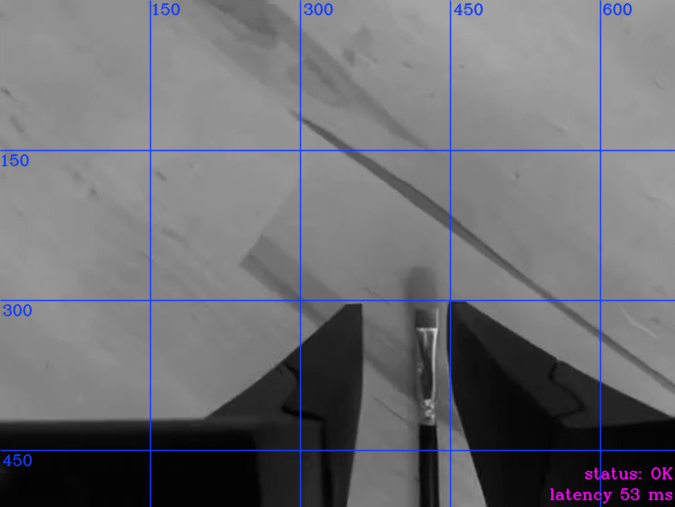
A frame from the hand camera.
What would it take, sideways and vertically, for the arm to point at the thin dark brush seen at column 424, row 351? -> Right by 0.4 centimetres, then down by 1.5 centimetres.
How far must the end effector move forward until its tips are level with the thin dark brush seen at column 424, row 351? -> 1.4 centimetres.
